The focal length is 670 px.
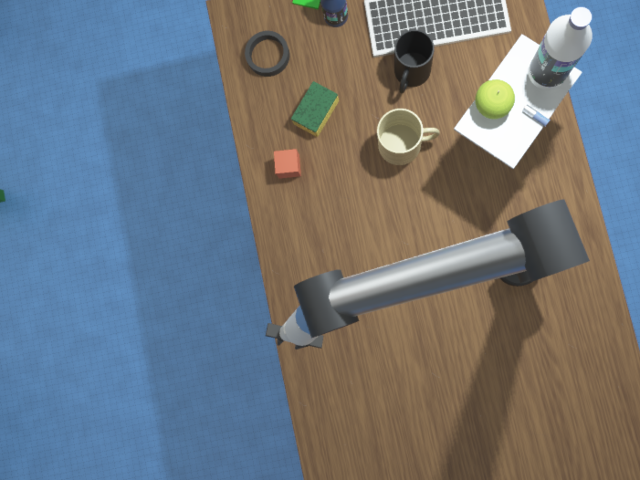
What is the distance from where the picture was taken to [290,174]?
4.737 feet

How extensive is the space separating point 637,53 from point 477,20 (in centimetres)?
111.9

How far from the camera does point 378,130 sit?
53.28 inches

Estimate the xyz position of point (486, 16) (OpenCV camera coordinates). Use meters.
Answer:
(0.359, -0.482, 1.449)

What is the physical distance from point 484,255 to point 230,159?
65.81 inches

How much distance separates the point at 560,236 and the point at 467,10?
852mm

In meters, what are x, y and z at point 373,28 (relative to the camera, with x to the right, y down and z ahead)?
(0.118, -0.462, 1.472)

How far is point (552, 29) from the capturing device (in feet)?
3.469

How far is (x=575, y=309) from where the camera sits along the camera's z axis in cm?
136.9

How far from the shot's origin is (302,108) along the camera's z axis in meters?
1.442

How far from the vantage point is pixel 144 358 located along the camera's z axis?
2.321 meters

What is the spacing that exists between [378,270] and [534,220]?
0.737ft

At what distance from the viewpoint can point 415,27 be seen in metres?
1.462

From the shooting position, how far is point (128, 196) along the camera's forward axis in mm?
2399

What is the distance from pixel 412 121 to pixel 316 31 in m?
0.313

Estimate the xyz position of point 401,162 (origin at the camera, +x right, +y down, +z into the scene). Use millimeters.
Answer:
(173, -164, 1425)

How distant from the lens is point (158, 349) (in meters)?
2.319
